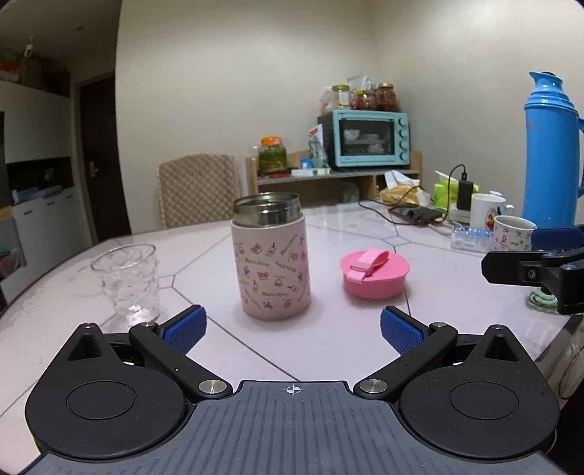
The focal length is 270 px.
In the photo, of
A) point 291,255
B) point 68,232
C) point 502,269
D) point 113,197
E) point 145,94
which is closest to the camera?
point 502,269

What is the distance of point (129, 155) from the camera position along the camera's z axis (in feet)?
4.162

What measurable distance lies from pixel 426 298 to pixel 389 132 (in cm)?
120.7

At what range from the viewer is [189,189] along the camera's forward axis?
126.3cm

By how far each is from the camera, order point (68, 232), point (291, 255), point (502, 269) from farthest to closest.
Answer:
point (68, 232)
point (291, 255)
point (502, 269)

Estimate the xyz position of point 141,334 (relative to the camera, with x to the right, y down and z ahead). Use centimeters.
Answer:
(-5.5, 3.4, 8.5)

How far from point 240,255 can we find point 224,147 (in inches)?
48.80

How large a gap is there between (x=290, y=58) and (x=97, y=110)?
2.360 meters

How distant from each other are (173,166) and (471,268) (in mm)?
1284

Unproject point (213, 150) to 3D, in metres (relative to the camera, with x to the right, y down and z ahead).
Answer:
(-0.418, -0.479, 1.364)

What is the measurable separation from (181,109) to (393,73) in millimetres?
1204

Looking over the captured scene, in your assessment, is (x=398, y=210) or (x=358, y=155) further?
(x=358, y=155)

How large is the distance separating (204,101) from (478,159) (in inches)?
53.40

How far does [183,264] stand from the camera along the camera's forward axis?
466 mm

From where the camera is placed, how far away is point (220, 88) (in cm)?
127.4

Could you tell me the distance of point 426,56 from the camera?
3.272ft

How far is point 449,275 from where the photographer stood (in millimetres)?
354

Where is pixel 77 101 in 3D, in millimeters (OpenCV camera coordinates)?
(-2423, -1565, 2054)

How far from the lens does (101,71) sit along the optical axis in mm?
2008

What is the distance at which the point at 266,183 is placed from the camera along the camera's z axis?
3.756ft

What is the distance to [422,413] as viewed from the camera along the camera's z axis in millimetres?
47

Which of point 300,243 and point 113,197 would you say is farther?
point 113,197

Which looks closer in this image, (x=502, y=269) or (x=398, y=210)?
(x=502, y=269)
